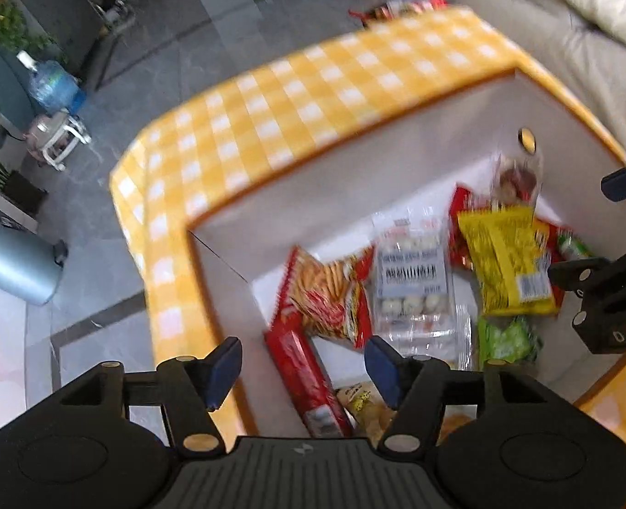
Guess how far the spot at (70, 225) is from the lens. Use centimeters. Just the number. 111.2
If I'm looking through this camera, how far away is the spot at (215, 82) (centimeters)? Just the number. 124.9
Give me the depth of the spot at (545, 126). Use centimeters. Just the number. 22.2
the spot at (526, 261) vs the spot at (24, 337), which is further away spot at (24, 337)
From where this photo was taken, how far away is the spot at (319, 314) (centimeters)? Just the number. 24.0
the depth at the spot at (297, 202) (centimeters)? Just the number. 25.3
